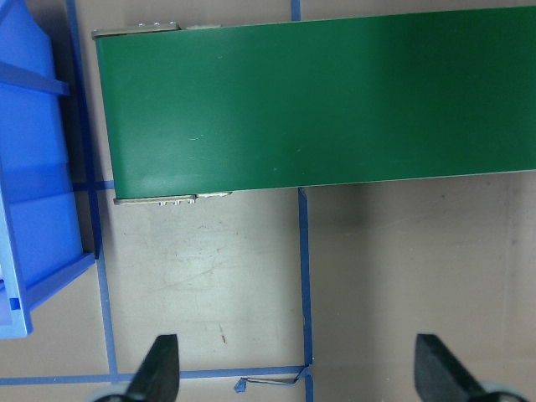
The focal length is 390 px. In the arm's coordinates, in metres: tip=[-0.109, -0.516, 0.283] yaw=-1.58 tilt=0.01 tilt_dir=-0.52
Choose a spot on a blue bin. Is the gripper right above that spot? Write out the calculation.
Blue bin: at (42, 255)
Where the gripper would land: (281, 226)
Offset right in the image ≈ -0.229 m
Offset up in the image ≈ -0.008 m
Image right, in the arm's axes = (cos(yaw), sin(yaw)) = (cos(-1.58), sin(-1.58)) = (-0.009, -1.000)
Image up, in the arm's axes = (-sin(yaw), cos(yaw)) = (1.000, -0.009)
Move = offset right * image right + offset up * image up = -0.229 * (-0.009, -1.000) + (-0.008) * (1.000, -0.009) = (-0.006, 0.229) m
Goal = tip + move = (-0.109, -0.516) + (-0.006, 0.229) = (-0.115, -0.287) m
Length of the move = sqrt((-0.006)^2 + 0.229^2) = 0.229 m
Lined up (within 0.02 m)? 0.229 >= 0.02, so no
